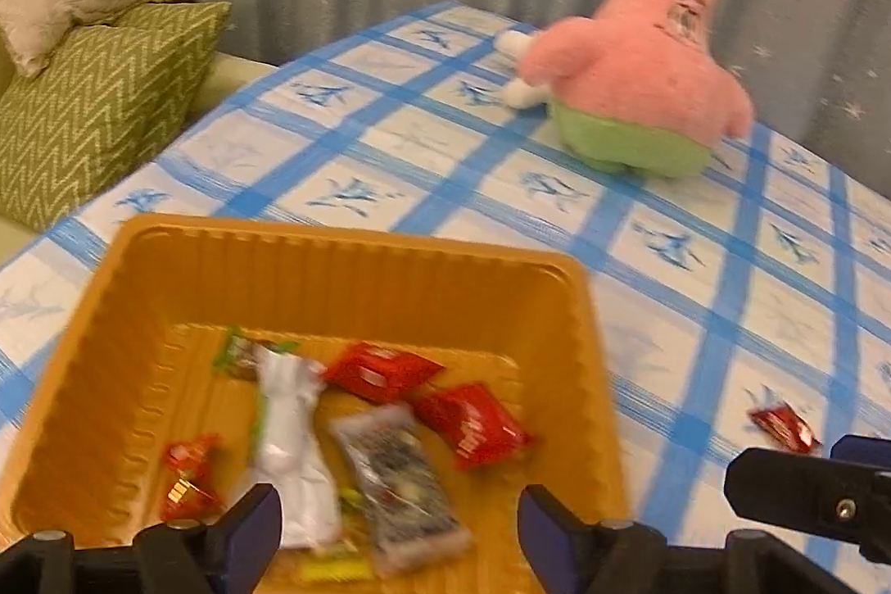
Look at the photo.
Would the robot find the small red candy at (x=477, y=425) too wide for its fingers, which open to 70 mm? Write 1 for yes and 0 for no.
0

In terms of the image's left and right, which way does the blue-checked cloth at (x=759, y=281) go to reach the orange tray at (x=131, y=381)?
left

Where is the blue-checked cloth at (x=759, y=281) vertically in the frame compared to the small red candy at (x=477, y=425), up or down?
up

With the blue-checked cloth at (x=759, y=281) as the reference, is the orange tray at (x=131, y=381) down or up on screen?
down

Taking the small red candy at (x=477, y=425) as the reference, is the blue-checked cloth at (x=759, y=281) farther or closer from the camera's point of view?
farther

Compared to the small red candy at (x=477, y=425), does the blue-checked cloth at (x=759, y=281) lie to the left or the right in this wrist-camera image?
right

